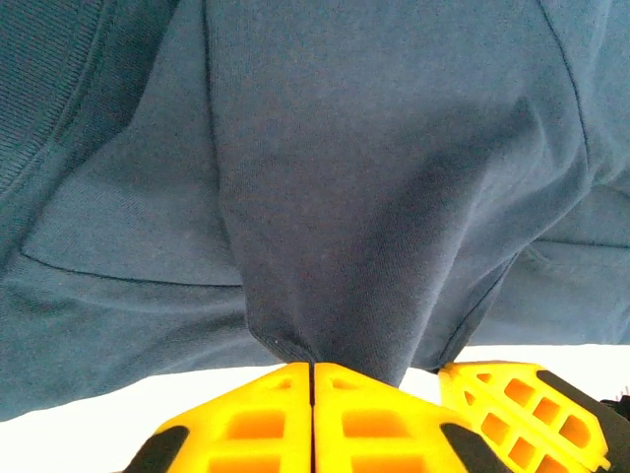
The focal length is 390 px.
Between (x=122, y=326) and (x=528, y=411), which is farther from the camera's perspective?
(x=528, y=411)

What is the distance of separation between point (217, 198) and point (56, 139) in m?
0.05

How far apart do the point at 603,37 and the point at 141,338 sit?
0.23m

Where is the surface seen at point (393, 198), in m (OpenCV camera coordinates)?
(0.032, -0.015, 0.148)

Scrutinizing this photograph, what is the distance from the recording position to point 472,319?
20.8 centimetres

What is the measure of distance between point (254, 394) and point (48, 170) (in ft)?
0.27

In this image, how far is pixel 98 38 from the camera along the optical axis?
0.09 meters

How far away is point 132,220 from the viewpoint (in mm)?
121

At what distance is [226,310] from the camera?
15.8 cm

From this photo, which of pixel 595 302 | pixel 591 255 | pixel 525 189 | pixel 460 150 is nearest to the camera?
pixel 460 150

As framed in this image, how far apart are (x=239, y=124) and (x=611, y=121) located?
0.19m

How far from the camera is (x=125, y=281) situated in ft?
0.42

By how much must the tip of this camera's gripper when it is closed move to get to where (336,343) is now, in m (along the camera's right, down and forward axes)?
(0.008, 0.001, 0.041)

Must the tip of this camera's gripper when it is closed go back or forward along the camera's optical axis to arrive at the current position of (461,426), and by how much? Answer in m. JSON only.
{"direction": "back", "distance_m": 0.030}

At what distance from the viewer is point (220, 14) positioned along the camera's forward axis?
0.10m

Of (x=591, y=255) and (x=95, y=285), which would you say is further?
(x=591, y=255)

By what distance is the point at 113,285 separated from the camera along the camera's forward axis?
12.7 cm

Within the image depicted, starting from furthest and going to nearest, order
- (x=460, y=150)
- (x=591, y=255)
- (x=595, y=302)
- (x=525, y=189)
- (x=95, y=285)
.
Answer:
(x=595, y=302) > (x=591, y=255) > (x=525, y=189) > (x=460, y=150) > (x=95, y=285)

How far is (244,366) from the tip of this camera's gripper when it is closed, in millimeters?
99

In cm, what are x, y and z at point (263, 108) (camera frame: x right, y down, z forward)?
(-1.4, -3.9, 11.7)

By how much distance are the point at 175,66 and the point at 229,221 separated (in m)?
0.05

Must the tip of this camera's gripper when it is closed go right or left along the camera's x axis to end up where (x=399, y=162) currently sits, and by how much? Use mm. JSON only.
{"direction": "right", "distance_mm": 33}

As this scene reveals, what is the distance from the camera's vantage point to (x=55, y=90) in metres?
0.09

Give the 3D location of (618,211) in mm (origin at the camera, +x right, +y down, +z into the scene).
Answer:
(222, -19, 274)

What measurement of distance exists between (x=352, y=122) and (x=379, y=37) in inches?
1.05

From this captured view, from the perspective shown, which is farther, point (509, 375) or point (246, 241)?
point (509, 375)

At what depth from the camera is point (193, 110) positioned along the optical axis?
11.1 centimetres
